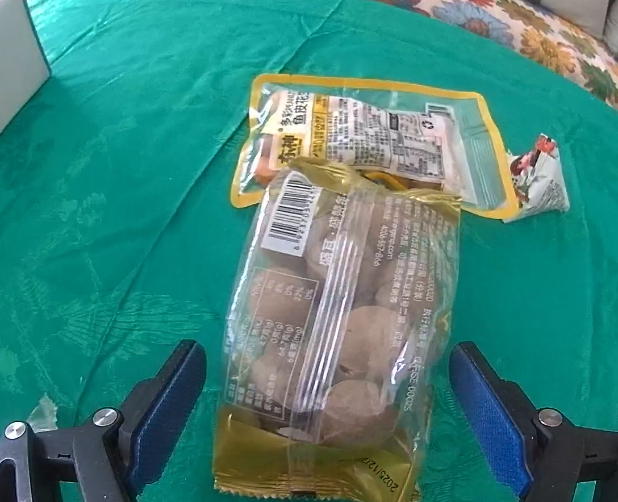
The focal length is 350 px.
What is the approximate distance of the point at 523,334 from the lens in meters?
0.15

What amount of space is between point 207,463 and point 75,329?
3.39 inches

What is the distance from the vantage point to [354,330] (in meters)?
0.10

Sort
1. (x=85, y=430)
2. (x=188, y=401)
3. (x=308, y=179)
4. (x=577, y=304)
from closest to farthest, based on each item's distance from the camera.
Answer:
(x=85, y=430)
(x=188, y=401)
(x=308, y=179)
(x=577, y=304)

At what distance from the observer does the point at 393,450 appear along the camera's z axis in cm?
8.5

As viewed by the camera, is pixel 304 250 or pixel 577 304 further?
pixel 577 304

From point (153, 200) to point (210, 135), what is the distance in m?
0.05

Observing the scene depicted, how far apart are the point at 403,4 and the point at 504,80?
0.38 meters

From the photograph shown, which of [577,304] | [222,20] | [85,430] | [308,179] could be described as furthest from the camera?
[222,20]

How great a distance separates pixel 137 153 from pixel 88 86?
0.11 meters

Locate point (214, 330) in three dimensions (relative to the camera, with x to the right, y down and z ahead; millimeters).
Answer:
(-40, 34, 143)

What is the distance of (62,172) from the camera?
0.576 ft

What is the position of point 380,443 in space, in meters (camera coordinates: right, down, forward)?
(0.020, 0.054, 0.086)

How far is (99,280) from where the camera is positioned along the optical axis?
14.8cm

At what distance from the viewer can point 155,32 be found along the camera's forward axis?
0.825 feet

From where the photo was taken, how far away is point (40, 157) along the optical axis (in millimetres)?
180

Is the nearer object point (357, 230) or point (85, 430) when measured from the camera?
point (85, 430)

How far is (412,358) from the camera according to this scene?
0.299 feet

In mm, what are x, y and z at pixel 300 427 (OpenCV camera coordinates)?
(-3, 50, 91)

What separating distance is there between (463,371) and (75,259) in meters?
0.18

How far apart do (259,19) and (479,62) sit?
206 mm

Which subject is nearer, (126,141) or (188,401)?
(188,401)

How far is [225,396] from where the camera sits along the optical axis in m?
0.10
